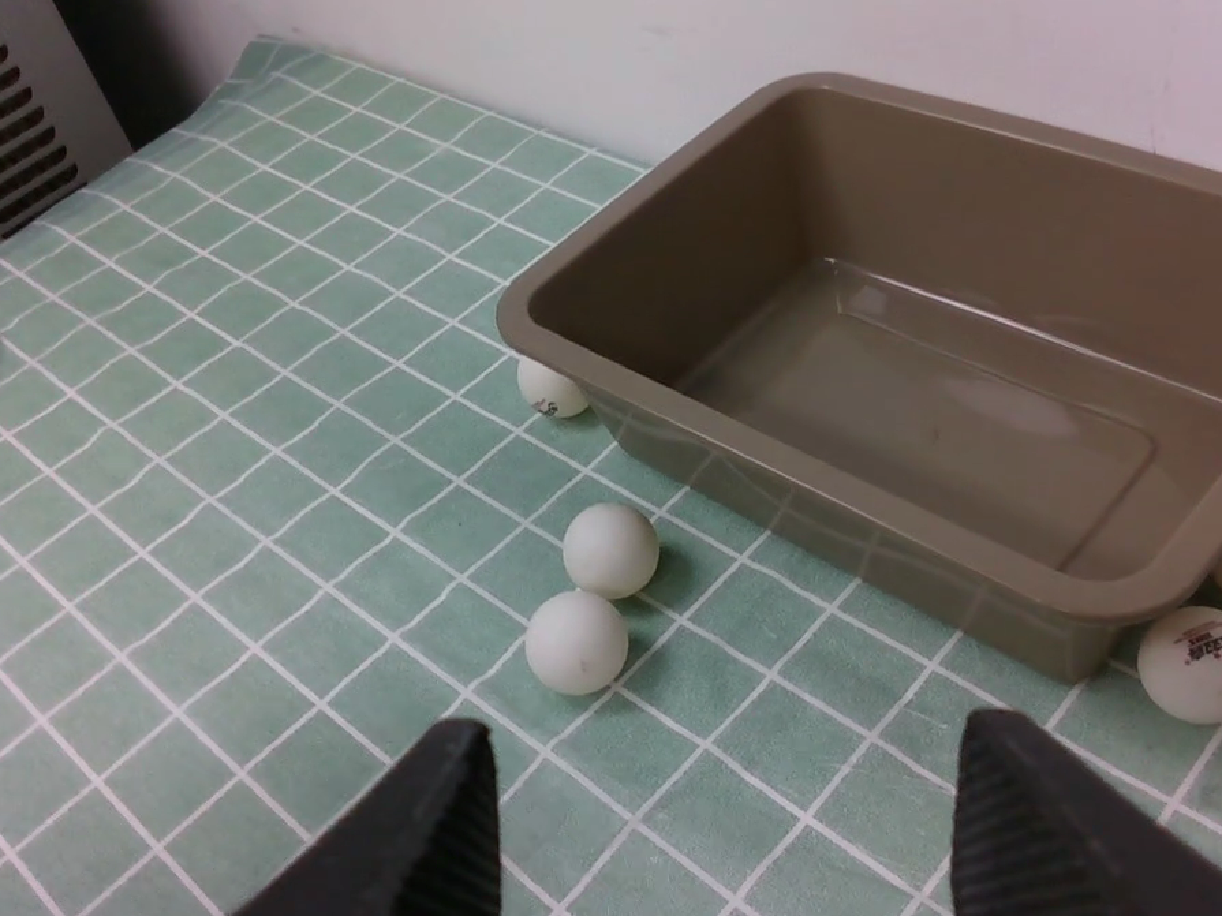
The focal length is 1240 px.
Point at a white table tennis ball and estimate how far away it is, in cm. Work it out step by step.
Pixel: (1198, 660)
Opposite edges: (1200, 608), (1200, 722)
Apparent size = 722 - 608 = 114 px
Actual size ~ 3.9 cm
Distance = focal length * actual size / apparent size = 1240 * 3.9 / 114 = 42.4 cm
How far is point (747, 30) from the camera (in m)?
0.638
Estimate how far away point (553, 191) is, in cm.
76.0
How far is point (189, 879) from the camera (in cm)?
46.5
